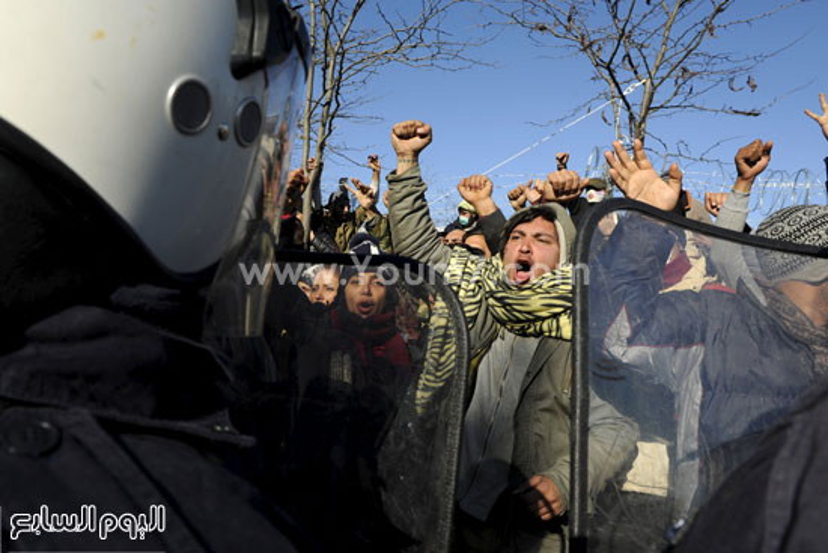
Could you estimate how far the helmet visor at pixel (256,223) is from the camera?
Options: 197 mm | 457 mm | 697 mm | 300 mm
697 mm
